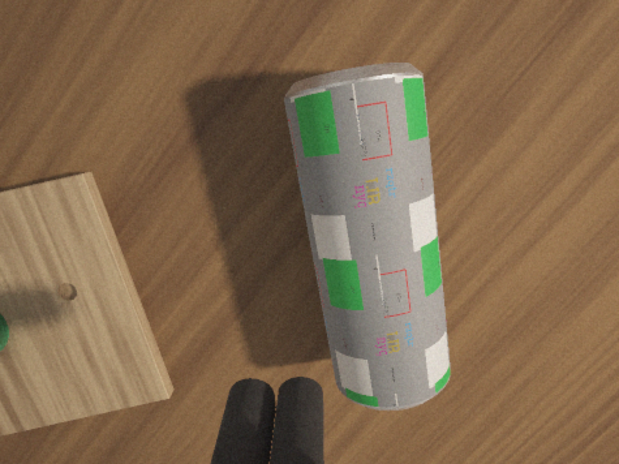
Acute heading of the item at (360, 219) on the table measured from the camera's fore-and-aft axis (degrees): 10
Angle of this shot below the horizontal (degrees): 77
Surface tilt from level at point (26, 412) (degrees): 0
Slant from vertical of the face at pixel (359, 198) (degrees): 77
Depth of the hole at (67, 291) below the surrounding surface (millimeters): 4
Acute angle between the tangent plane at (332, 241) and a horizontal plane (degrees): 41
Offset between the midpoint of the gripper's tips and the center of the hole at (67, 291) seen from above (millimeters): 104
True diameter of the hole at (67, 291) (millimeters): 9
